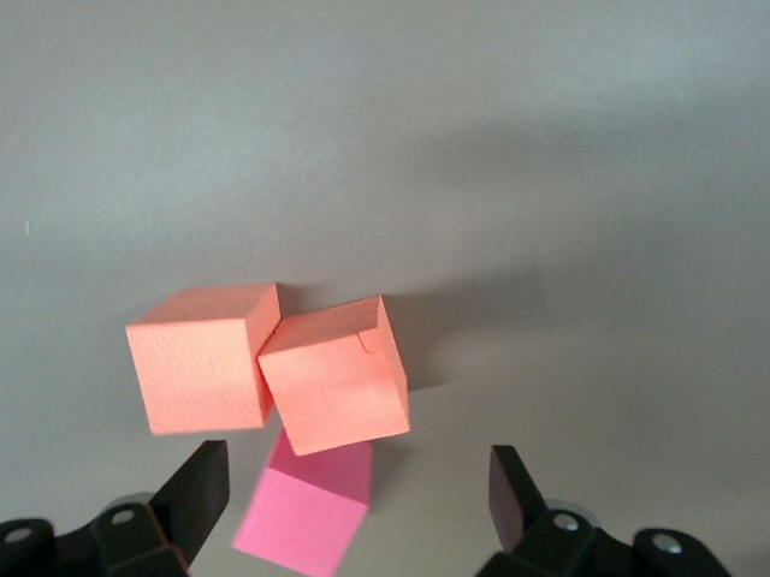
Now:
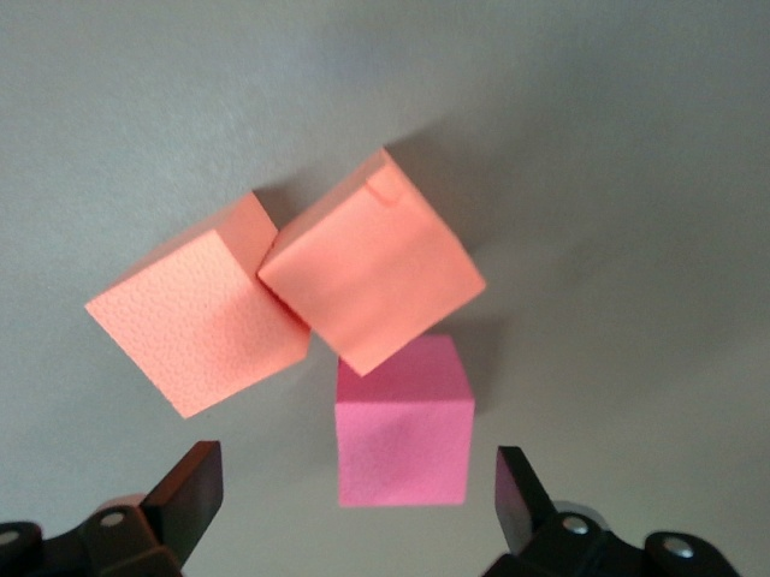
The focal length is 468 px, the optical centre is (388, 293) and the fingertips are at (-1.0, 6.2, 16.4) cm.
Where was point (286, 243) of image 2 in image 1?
[286, 344]
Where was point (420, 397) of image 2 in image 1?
[330, 487]
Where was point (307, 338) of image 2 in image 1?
[270, 413]
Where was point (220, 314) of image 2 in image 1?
[218, 373]
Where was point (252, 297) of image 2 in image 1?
[246, 371]
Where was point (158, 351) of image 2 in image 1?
[160, 379]
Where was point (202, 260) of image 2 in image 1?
[225, 334]
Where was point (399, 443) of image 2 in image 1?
[300, 515]
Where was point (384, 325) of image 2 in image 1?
[329, 428]
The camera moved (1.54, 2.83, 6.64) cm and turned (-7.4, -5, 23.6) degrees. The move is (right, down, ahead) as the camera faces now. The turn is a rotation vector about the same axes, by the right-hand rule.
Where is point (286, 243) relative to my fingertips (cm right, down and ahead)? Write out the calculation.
In image 1: (286, 344)
Lens distortion: small
Without the rotation = (286, 344) rotated by (7.4, 5, -23.6) degrees = (344, 312)
Parallax in y = 312 - 243 = 69 px
Pixels from centre = 312 - 293 = 19 px
Depth = (focal length × move down - pixels from centre × move ahead) / parallax = (468 × 2.83 - 19 × 6.64) / 69 = (1324.44 - 126.16) / 69 = 1198.28 / 69 = 17.4 cm
Right of the camera = (x - centre x) × depth / focal length = (286 - 388) × 17.4 / 468 = -3.8 cm
Down from the camera = (y - centre y) × depth / focal length = (243 - 293) × 17.4 / 468 = -1.9 cm
From the fingertips = (right, down, depth) - fingertips = (-3.8, -1.9, 17.4) - (-1.0, 6.2, 16.4) = (-2.8, -8.1, 1.0) cm
Between the fingers? no
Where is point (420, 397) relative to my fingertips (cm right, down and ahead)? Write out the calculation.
In image 1: (330, 487)
Lens distortion: small, but the point shifts too little to triangulate reliably
Estimated depth ≈ 20.0 cm
Right of the camera = (x - centre x) × depth / focal length = (420 - 388) × 20.0 / 468 = 1.4 cm
Down from the camera = (y - centre y) × depth / focal length = (397 - 293) × 20.0 / 468 = 4.4 cm
From the fingertips = (right, down, depth) - fingertips = (1.4, 4.4, 20.0) - (-1.0, 6.2, 16.4) = (2.4, -1.8, 3.6) cm
Between the fingers? no
